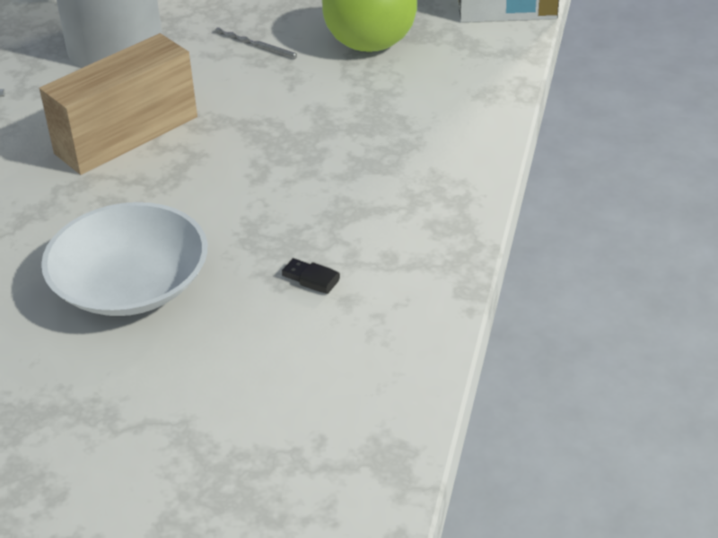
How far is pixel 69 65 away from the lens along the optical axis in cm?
87.9

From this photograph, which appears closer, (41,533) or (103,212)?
(41,533)

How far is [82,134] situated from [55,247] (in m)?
0.10

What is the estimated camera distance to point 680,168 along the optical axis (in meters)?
1.85

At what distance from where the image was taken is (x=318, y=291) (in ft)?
2.30

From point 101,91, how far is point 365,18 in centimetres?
18.2

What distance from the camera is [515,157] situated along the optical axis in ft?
2.58

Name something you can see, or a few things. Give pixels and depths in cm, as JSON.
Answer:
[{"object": "bowl", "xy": [125, 258], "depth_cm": 72.1}]

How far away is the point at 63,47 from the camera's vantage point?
2.938 feet

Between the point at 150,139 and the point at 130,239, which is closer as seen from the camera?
the point at 130,239

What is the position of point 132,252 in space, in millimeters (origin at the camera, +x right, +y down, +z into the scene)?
(-126, -9, 724)

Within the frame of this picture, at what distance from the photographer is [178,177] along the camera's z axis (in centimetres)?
78.2

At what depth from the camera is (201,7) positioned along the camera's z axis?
0.93m

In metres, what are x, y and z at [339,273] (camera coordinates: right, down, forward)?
(-0.010, 0.002, 0.705)

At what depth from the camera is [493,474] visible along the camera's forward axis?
1.45 m

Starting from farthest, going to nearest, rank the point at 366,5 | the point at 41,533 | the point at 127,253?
the point at 366,5, the point at 127,253, the point at 41,533

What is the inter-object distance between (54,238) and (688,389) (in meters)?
1.01

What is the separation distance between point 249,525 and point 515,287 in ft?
3.68
